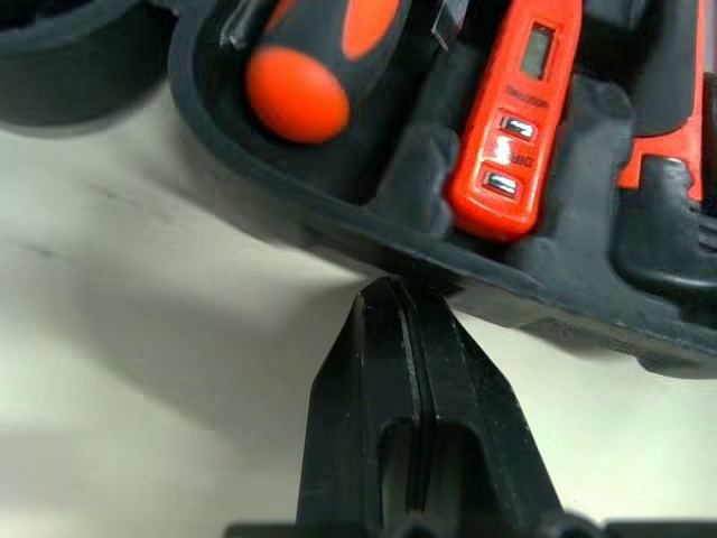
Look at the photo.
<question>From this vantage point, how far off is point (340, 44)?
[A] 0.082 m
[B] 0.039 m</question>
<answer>[A]</answer>
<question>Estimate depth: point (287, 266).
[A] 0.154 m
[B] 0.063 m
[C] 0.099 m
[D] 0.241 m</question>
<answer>[C]</answer>
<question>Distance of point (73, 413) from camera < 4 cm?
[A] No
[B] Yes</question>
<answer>[A]</answer>
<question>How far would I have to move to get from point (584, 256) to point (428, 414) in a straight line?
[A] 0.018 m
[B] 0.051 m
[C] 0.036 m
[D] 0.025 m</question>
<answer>[B]</answer>
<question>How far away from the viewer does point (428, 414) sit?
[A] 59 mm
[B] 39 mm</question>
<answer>[A]</answer>
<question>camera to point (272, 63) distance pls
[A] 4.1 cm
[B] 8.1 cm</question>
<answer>[B]</answer>
